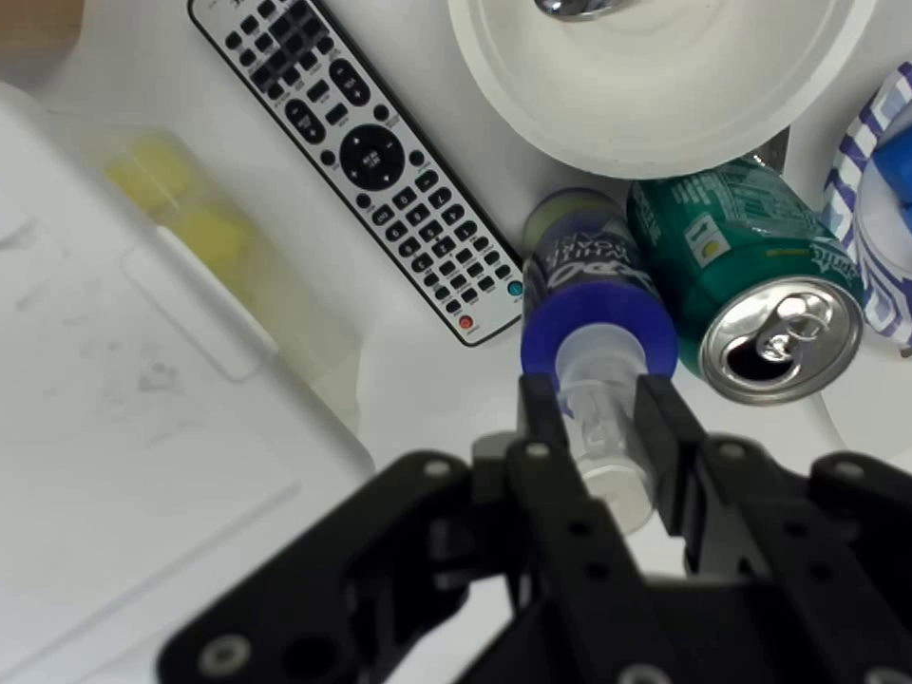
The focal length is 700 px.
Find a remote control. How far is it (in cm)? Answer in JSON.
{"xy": [281, 41], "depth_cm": 29.8}
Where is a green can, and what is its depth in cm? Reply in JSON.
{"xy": [753, 272], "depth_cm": 22.6}
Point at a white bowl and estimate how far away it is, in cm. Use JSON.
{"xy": [648, 91], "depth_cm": 29.6}
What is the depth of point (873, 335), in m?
0.358
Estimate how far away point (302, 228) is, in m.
0.352
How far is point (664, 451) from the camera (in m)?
0.144
